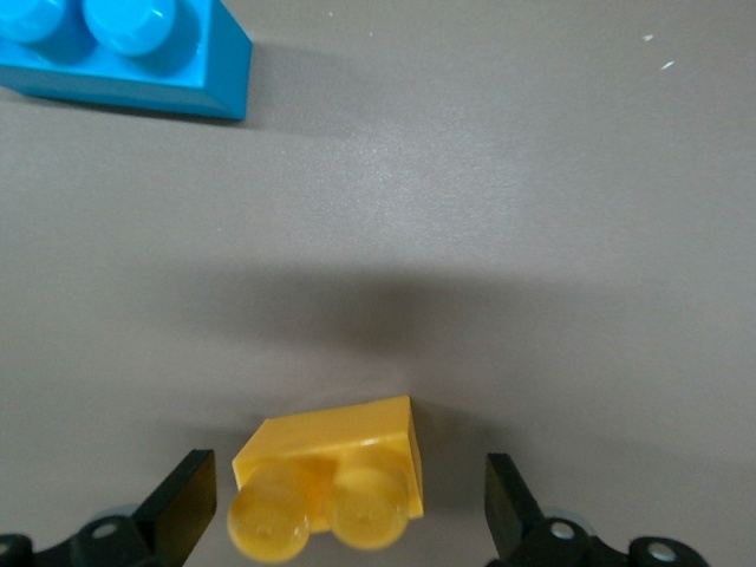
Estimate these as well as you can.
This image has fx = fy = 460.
To swap the blue brick at (96, 52) and the yellow block at (337, 469), which way should someone at the camera slide the yellow block at (337, 469), right or left?
A. left
B. right
A
Looking at a see-through print of this image from behind, is the yellow block at (337, 469) to the right or left of the blue brick at (96, 52)?
A. left
B. right
A
